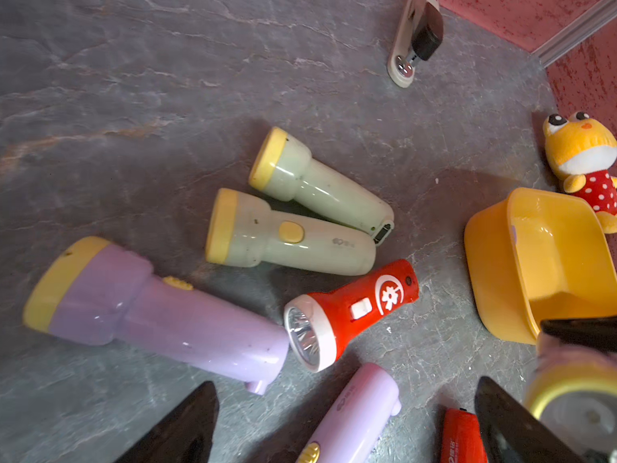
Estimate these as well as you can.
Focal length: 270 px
[INFO] sideways offset of the lilac flashlight near column 99, row 298 from fingertips (cm; use signs: + is right): -11.2
[INFO] lateral gap to the red flashlight near column 326, row 318 (cm; count right as positive): -1.2
[INFO] the orange-yellow plastic tub near column 540, row 267 distance (gripper tips) (cm): 42.1
